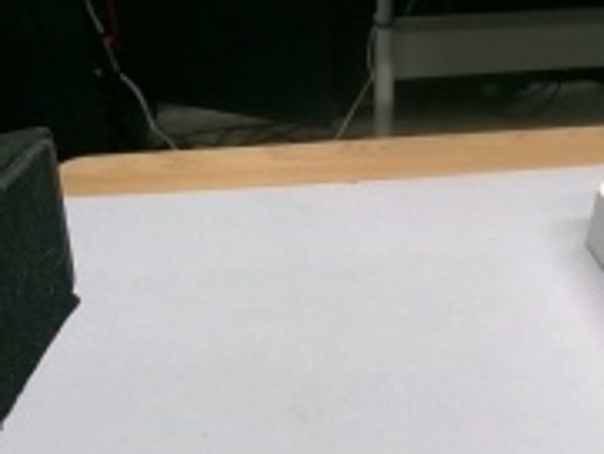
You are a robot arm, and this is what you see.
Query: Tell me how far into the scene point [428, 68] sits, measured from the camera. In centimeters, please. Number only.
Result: 188.1
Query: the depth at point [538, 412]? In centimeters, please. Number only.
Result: 26.3
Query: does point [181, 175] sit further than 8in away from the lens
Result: Yep.
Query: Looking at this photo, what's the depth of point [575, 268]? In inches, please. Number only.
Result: 13.4
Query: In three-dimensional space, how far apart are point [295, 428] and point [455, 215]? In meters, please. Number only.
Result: 0.170
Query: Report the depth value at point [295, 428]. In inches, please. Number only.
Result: 10.4
